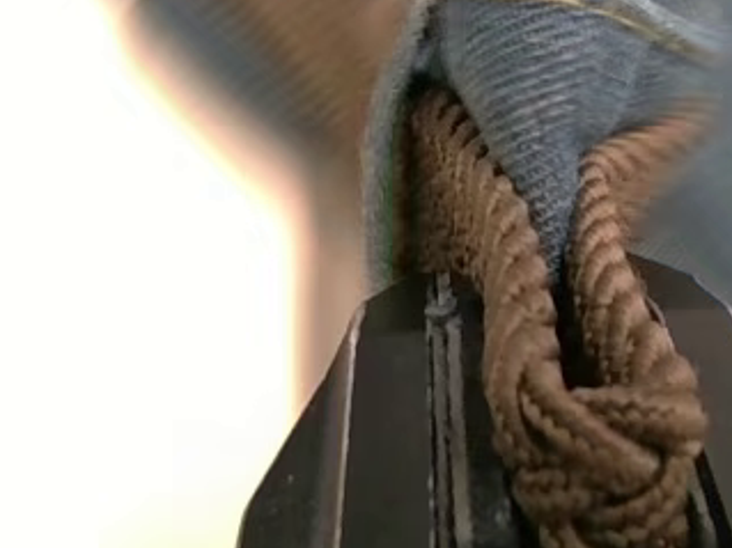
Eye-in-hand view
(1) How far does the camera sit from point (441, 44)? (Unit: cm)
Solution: 8.4 cm.
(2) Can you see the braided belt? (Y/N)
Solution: Y.
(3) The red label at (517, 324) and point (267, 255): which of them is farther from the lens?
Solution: No red label visible.
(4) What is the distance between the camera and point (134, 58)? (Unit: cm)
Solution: 20.6 cm.
